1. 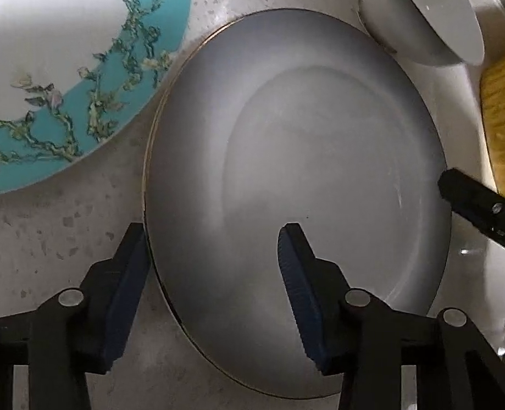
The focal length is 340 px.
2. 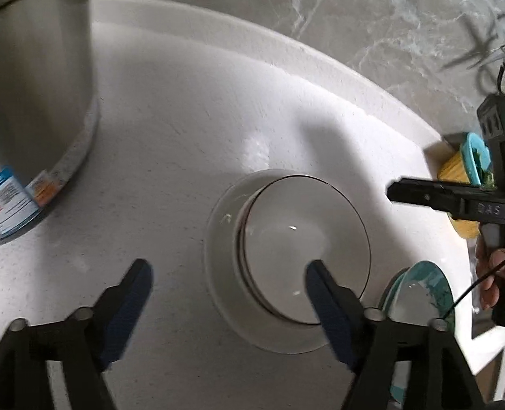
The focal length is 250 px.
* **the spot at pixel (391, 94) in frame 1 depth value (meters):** 0.204
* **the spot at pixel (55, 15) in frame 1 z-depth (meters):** 0.115
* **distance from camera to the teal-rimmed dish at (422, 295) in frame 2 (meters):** 0.293
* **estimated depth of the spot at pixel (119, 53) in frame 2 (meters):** 0.274
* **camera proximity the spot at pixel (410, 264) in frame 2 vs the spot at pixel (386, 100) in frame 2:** spot at pixel (410, 264) in frame 2
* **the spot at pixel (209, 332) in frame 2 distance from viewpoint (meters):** 0.195
